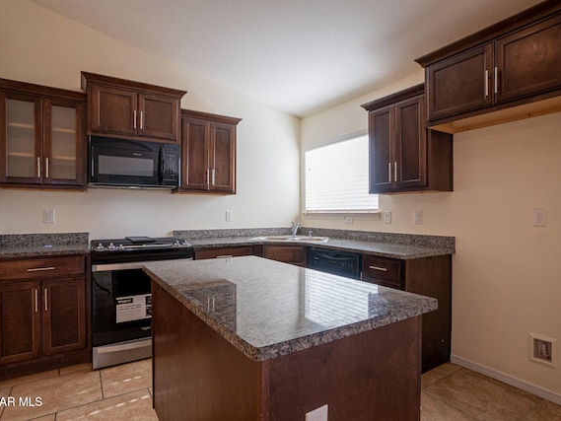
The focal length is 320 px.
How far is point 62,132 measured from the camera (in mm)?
2886

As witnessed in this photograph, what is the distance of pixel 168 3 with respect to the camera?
2639mm

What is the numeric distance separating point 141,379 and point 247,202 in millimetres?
2255

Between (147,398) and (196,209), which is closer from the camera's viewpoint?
(147,398)

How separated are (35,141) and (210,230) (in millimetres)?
1840

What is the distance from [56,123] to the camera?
286 centimetres

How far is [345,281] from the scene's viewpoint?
1.40 m

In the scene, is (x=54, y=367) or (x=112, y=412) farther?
(x=54, y=367)

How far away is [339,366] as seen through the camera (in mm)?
891

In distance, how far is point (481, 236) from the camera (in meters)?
2.50

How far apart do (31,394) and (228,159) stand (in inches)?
100

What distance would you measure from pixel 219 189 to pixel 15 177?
173cm

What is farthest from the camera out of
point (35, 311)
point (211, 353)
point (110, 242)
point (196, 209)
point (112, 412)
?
point (196, 209)

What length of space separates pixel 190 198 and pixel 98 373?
1.88m

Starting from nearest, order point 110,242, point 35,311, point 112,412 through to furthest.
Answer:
1. point 112,412
2. point 35,311
3. point 110,242

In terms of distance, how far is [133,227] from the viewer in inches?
134

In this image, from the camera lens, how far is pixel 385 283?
254 centimetres

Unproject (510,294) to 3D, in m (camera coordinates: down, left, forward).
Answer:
(0.62, -1.70, 2.34)

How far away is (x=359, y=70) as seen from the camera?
3094mm

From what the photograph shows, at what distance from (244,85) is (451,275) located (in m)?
3.01

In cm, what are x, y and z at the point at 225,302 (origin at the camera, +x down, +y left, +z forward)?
(30, 18, 106)

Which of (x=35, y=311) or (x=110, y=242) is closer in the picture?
(x=35, y=311)

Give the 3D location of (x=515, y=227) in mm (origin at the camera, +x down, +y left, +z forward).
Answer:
(122, -1706, 2305)
